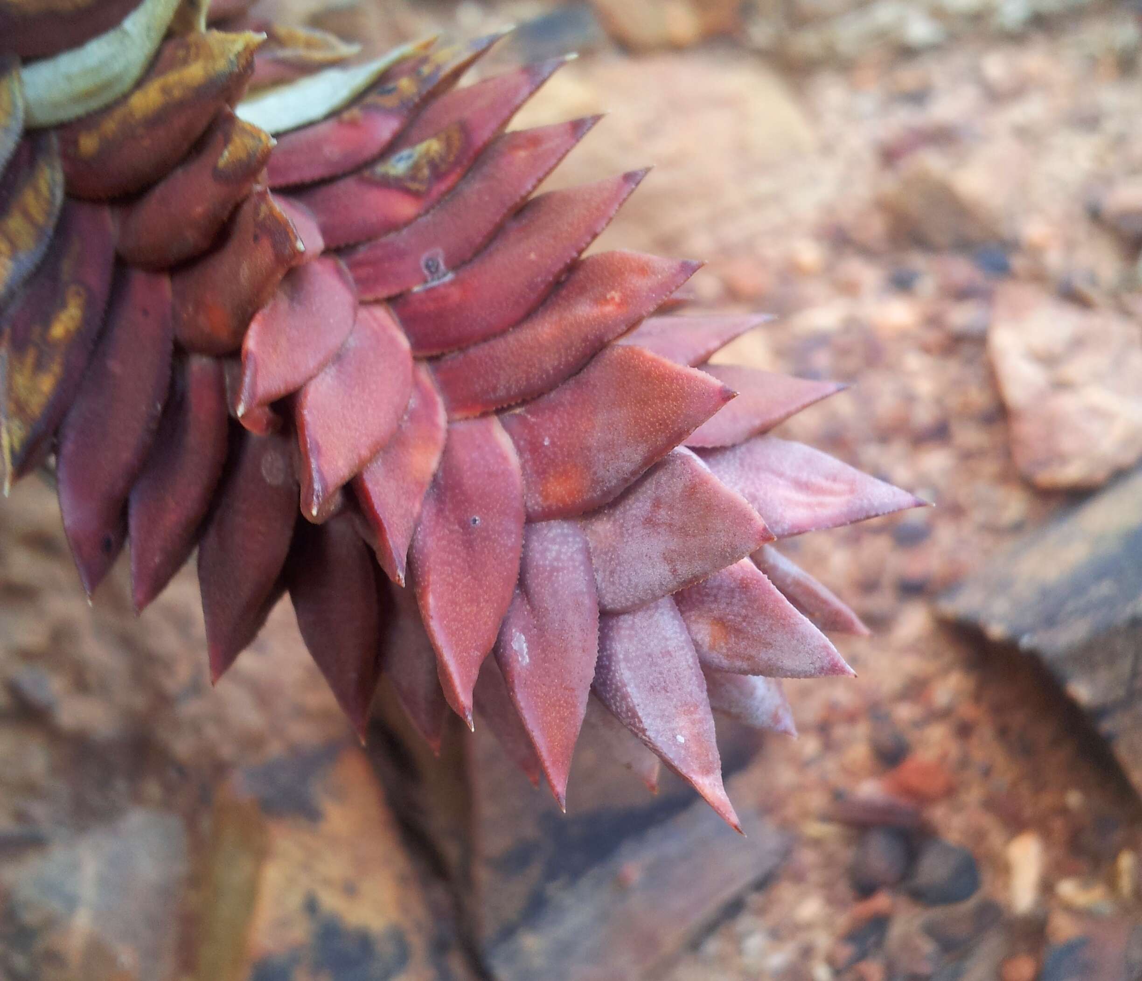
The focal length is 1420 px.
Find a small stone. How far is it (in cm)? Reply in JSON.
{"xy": [1025, 872], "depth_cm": 18.7}
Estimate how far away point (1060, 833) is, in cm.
18.9
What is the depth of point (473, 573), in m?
0.142
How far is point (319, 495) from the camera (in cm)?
13.6
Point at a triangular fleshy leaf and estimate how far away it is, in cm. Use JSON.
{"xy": [113, 421], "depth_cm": 15.4}
